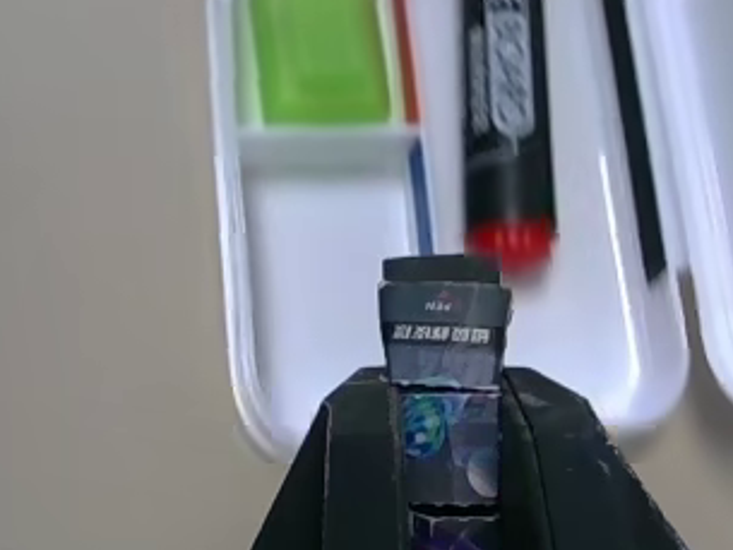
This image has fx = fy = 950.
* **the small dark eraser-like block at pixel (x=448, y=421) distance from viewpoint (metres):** 0.112
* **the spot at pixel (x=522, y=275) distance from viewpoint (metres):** 0.190
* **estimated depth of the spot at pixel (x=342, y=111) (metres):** 0.188
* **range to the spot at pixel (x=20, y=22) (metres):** 0.192
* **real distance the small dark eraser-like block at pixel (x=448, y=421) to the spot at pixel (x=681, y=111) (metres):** 0.109
